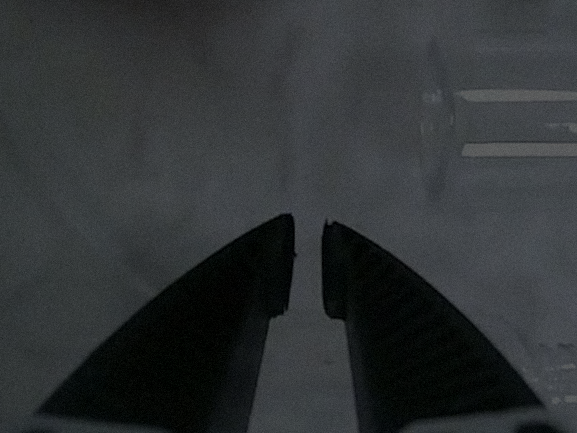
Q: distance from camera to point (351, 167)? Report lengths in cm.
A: About 17 cm
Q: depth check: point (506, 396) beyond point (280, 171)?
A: No
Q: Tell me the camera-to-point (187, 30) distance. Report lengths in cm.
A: About 17 cm
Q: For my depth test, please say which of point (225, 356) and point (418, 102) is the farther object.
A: Point (418, 102)
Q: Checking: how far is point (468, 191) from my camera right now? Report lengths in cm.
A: About 17 cm
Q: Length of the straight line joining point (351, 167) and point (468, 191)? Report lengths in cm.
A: About 3 cm
